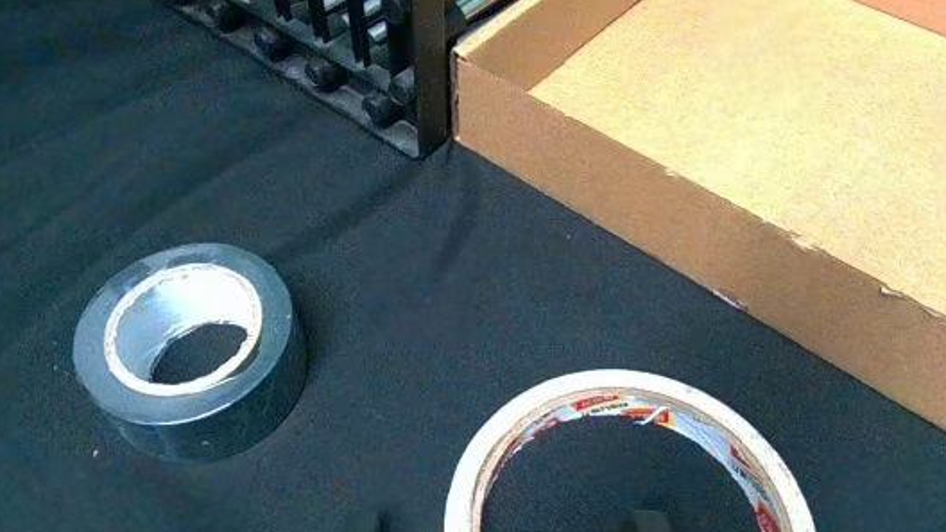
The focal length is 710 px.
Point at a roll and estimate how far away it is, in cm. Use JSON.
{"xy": [203, 420], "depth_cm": 17.6}
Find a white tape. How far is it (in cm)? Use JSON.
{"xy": [645, 398], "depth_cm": 19.8}
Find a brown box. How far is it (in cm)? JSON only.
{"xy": [785, 85], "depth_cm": 28.9}
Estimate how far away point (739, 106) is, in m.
0.281
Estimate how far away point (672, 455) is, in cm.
19.5
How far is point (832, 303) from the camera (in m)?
0.196
